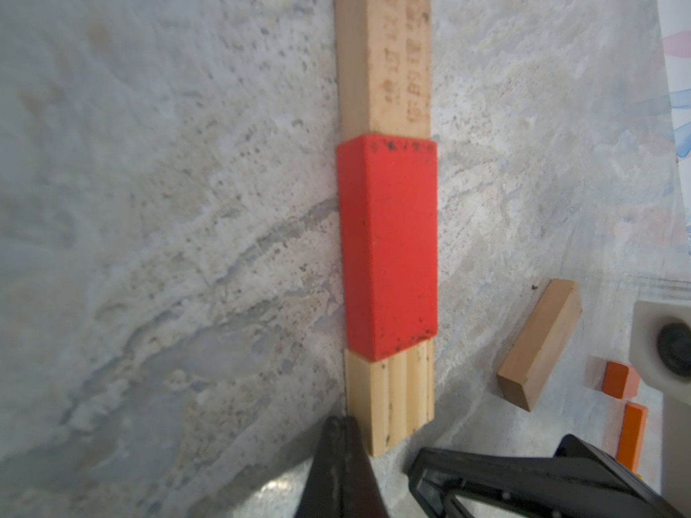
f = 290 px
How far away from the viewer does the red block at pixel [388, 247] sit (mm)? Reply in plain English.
Looking through the camera, the red block at pixel [388, 247] is about 80 mm away.
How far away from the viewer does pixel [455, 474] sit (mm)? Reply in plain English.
Looking through the camera, pixel [455, 474] is about 109 mm away.
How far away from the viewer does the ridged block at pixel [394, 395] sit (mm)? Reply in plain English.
Looking through the camera, the ridged block at pixel [394, 395] is about 89 mm away.
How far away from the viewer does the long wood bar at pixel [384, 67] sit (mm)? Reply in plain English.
Looking through the camera, the long wood bar at pixel [384, 67] is about 74 mm away.
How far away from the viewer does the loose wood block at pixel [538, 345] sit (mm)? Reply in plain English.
Looking through the camera, the loose wood block at pixel [538, 345] is about 154 mm away.
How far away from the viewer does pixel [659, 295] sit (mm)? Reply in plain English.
Looking through the camera, pixel [659, 295] is about 375 mm away.
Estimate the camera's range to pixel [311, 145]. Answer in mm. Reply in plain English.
Pixel [311, 145] lies at roughly 81 mm from the camera.
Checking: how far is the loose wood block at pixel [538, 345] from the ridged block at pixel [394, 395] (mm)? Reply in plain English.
The Euclidean distance from the loose wood block at pixel [538, 345] to the ridged block at pixel [394, 395] measures 109 mm.
